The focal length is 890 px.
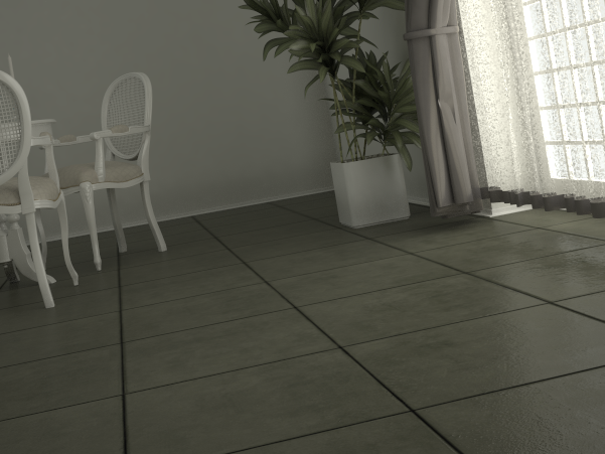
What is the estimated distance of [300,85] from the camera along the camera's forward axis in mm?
7208

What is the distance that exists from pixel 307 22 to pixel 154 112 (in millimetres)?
2730

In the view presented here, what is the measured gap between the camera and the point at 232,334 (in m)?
2.81

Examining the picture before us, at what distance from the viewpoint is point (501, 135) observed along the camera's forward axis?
3.94m

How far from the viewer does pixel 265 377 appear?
7.50 feet

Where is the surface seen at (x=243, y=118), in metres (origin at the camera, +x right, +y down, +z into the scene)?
(-0.48, -0.88, 7.13)

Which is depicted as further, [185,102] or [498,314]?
[185,102]

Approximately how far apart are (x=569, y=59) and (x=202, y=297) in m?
1.65

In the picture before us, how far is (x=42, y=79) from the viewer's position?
678 centimetres

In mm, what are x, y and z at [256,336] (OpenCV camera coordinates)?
(-140, 326, 2731)

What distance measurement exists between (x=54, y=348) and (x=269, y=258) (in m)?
1.41

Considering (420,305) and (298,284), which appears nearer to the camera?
(420,305)

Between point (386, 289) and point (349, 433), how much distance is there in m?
1.32

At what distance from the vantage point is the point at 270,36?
7118 mm

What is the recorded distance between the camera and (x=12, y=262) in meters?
4.70

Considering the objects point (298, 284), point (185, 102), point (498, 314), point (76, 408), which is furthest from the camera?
point (185, 102)

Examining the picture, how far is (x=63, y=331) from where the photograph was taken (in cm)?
328

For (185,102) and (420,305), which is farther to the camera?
(185,102)

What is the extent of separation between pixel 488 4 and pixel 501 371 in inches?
90.0

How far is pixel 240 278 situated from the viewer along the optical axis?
381 centimetres

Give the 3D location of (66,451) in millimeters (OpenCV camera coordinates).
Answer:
(-508, 479, 1976)

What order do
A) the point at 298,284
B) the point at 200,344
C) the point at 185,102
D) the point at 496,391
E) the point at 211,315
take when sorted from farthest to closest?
the point at 185,102
the point at 298,284
the point at 211,315
the point at 200,344
the point at 496,391

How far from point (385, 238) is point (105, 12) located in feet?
12.0
